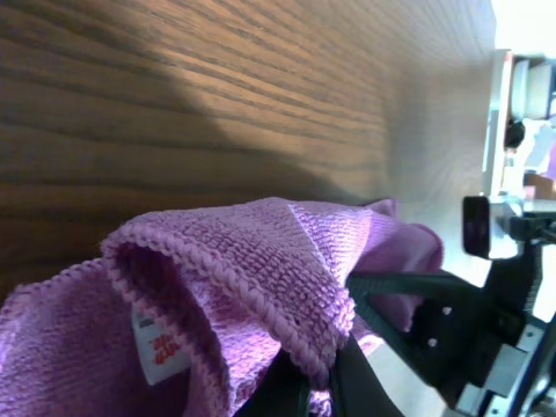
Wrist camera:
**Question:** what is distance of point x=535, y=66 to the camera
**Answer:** 1078 millimeters

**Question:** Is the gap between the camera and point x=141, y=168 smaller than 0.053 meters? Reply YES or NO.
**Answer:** NO

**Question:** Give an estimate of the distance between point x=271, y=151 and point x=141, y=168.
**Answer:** 66 millimeters

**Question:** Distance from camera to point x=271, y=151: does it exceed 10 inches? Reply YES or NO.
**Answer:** NO

